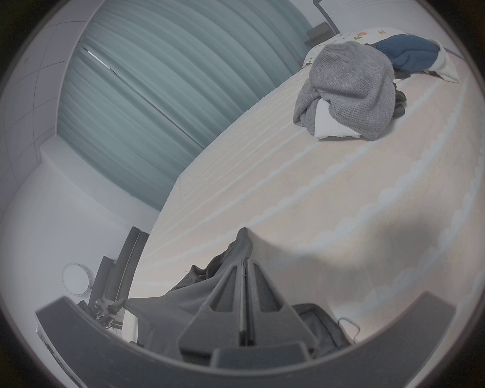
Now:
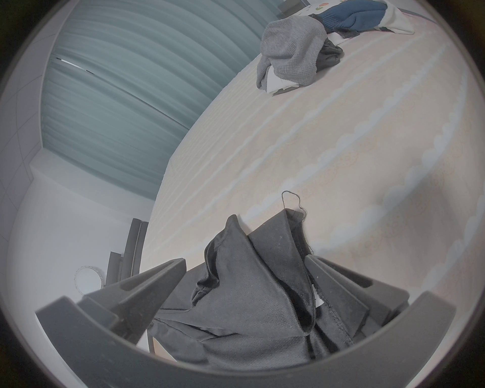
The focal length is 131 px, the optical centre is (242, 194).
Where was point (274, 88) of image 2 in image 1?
[326, 133]
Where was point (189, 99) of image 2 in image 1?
[208, 118]
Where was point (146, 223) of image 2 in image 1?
[146, 234]
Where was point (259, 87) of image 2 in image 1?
[296, 122]
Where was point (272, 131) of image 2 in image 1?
[327, 205]
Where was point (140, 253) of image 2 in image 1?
[133, 264]
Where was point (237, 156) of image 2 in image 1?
[269, 223]
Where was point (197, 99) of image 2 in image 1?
[216, 119]
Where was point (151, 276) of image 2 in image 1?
on the gripper
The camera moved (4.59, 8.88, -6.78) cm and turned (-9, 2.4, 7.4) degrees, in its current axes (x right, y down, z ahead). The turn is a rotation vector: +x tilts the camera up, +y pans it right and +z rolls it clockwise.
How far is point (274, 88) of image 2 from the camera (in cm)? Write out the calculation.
Match in image 1: (326, 133)
Lens distortion: too large to triangulate
Depth by eye ≈ 23.5 cm
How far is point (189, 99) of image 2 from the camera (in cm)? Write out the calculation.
Match in image 1: (208, 118)
Lens distortion: too large to triangulate
Depth by eye ≈ 110.3 cm
